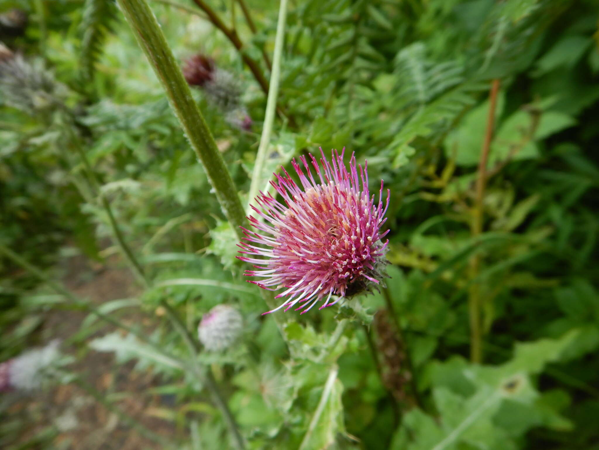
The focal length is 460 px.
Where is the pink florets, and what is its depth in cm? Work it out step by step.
Pixel: (318, 234)
Opposite edges: (271, 312), (357, 165)
Apparent size = sqrt((357 - 271)^2 + (312 - 165)^2) = 170 px
True size ≈ 4.7 cm
Distance = focal length * true size / apparent size = 460 * 4.7 / 170 = 12.7 cm
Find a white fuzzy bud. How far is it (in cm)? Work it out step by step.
Pixel: (220, 327)
Opposite edges: (204, 346), (235, 309)
Apparent size = sqrt((235 - 204)^2 + (346 - 309)^2) = 48 px
True size ≈ 2.2 cm
Distance = focal length * true size / apparent size = 460 * 2.2 / 48 = 21.1 cm
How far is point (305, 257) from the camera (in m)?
0.124
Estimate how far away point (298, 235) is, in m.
0.126
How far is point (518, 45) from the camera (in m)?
0.171
